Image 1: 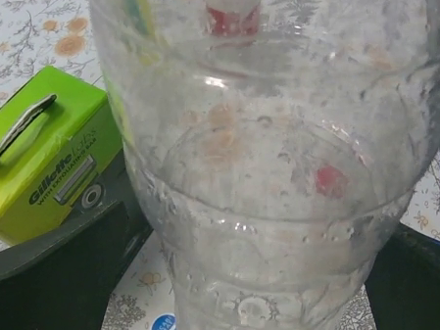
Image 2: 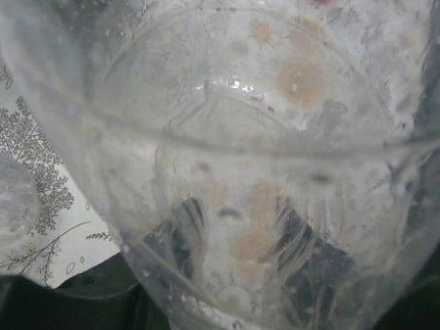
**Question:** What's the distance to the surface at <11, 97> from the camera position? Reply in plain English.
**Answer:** Maybe 11.3 in.

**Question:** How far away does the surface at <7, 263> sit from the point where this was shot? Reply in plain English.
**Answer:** The surface at <7, 263> sits about 10.5 in away.

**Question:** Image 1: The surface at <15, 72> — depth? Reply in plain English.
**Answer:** 19.9 in, roughly.

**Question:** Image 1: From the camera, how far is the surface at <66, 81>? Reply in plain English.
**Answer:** Close to 9.3 in.

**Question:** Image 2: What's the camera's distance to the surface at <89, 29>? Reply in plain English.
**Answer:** 12.2 in or so.

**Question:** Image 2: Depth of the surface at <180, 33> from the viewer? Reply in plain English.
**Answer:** Estimated at 12.8 in.

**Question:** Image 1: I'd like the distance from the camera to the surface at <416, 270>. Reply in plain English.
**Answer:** Roughly 3.7 in.

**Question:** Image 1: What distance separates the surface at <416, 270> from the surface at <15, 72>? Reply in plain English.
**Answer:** About 21.1 in, straight-line.

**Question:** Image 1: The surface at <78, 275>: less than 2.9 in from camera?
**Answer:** No

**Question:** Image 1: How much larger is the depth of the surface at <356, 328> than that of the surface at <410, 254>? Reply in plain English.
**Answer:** Looks like 8.8 in.

